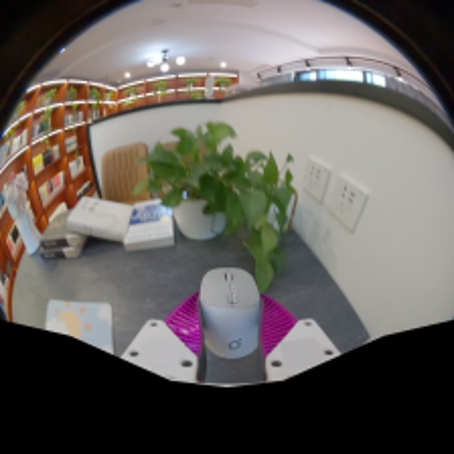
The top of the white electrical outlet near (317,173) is 8.4 inches above the work surface.
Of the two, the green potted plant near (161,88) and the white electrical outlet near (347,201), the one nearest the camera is the white electrical outlet.
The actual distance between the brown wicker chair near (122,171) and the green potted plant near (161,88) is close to 144.7 inches.
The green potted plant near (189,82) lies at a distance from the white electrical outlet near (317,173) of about 181.4 inches.
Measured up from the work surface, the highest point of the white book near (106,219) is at 4.1 inches.
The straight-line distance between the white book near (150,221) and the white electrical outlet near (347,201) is 19.6 inches.
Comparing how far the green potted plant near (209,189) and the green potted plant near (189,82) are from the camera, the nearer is the green potted plant near (209,189).
